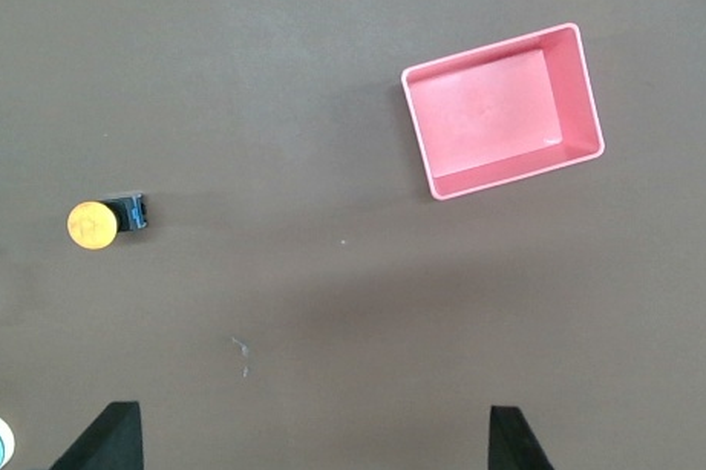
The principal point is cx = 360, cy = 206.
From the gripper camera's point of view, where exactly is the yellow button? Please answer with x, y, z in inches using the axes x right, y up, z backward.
[-8.2, -0.6, -18.4]
